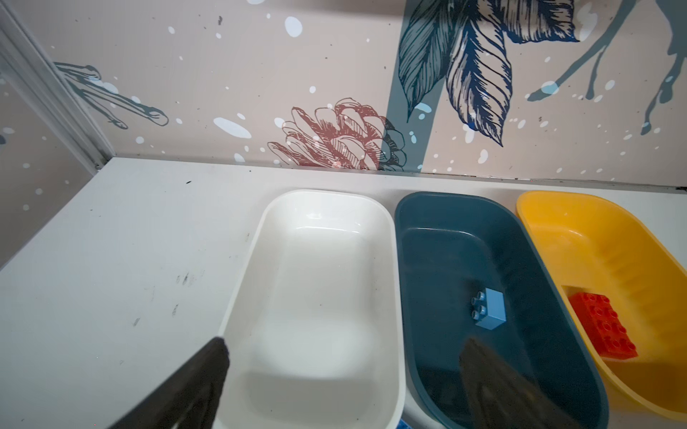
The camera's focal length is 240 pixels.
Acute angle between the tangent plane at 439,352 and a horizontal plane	3°
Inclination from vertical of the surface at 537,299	6°
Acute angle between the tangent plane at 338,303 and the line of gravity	89°
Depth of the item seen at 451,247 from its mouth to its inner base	0.06 m
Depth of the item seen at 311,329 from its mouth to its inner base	0.06 m
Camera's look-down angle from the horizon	50°
